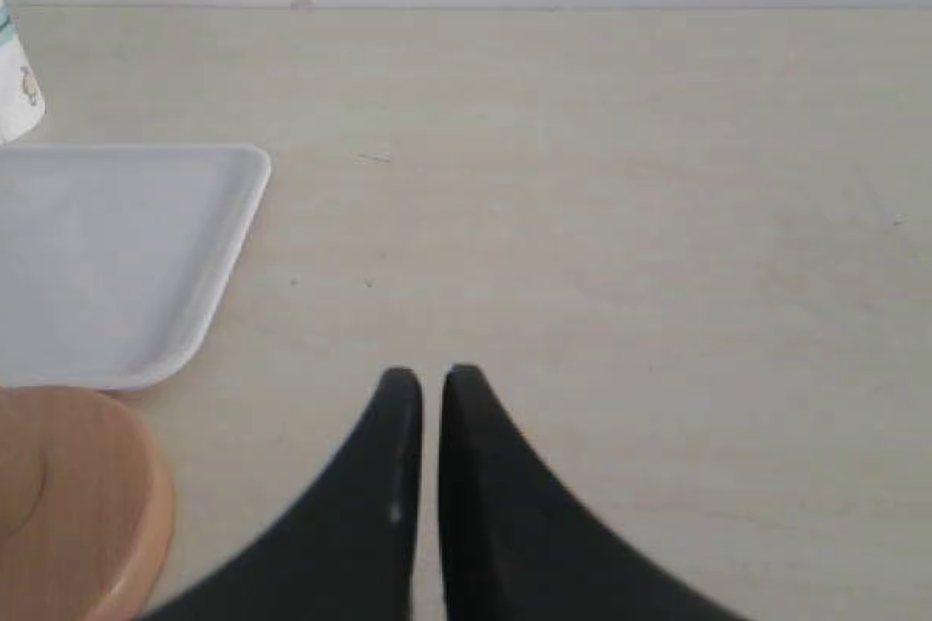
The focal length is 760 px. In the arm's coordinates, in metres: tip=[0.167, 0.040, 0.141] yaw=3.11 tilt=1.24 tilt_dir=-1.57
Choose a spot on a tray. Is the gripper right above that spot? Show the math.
Tray: at (99, 252)
Going straight down, the gripper lands: below the image
Error right in the image ≈ -0.193 m
Error up in the image ≈ 0.239 m
Image right, in the arm's axes = (cos(yaw), sin(yaw)) = (cos(3.11), sin(3.11)) = (-1.000, 0.032)
Image up, in the arm's axes = (-sin(yaw), cos(yaw)) = (-0.032, -1.000)
Move = error right * image right + error up * image up = -0.193 * (-1.000, 0.032) + 0.239 * (-0.032, -1.000) = (0.185, -0.245) m
Goal = tip + move = (0.167, 0.040) + (0.185, -0.245) = (0.352, -0.205) m
Length of the move = sqrt(0.185^2 + (-0.245)^2) = 0.307 m
Lined up (within 0.02 m)? 0.307 >= 0.02, so no
